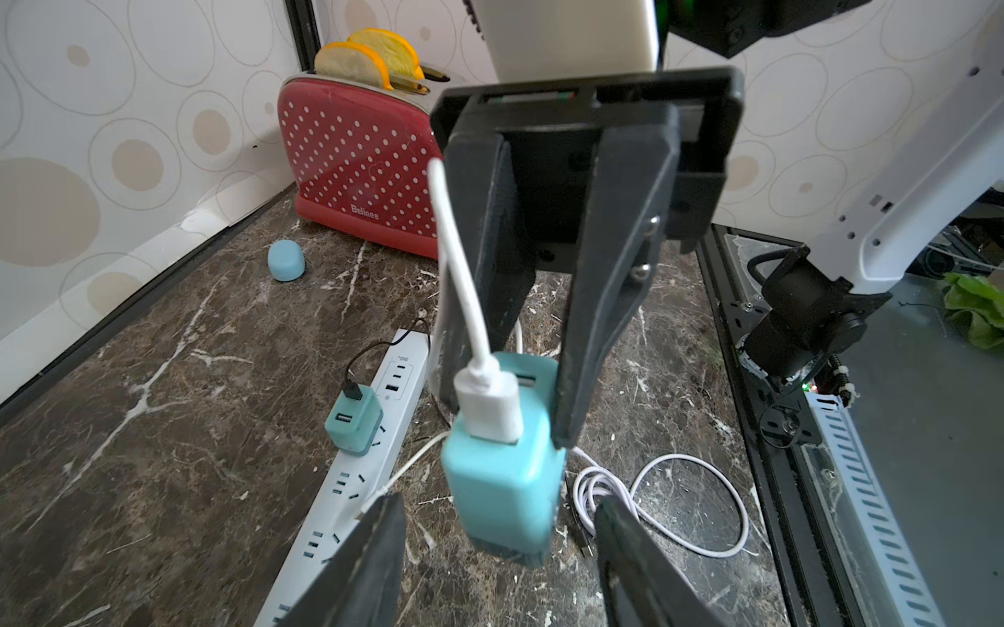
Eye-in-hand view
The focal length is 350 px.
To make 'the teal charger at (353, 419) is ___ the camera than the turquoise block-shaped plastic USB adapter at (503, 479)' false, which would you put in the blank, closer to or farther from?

closer to

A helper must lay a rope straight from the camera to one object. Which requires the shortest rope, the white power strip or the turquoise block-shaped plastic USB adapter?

the turquoise block-shaped plastic USB adapter

